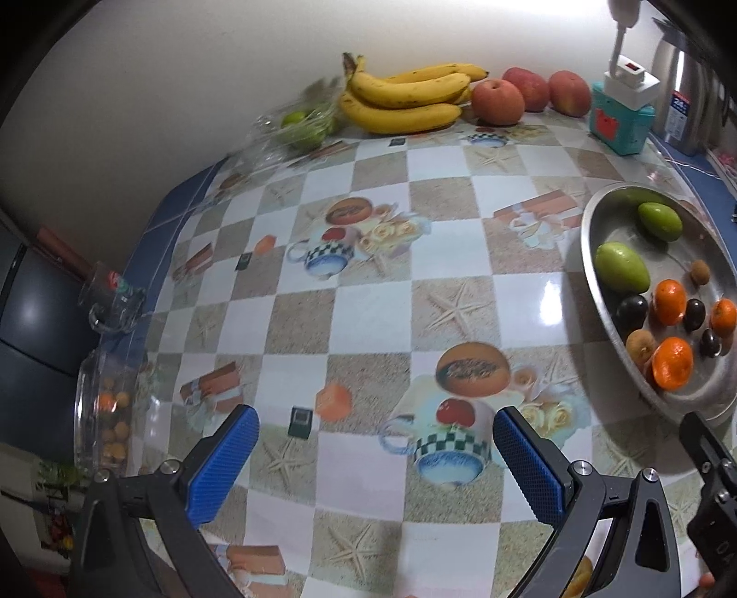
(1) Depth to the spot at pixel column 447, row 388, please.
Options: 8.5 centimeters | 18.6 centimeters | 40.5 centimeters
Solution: 18.6 centimeters
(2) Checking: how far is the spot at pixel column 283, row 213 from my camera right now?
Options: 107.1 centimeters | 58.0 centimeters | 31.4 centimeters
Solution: 31.4 centimeters
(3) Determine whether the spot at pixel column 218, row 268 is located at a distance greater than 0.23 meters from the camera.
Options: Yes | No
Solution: Yes
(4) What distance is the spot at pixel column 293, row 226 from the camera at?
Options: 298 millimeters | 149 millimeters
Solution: 298 millimeters
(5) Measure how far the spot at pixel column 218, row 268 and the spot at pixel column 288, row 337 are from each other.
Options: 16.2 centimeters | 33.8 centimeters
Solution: 16.2 centimeters
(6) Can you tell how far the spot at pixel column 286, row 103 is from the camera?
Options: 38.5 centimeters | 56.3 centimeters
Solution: 38.5 centimeters
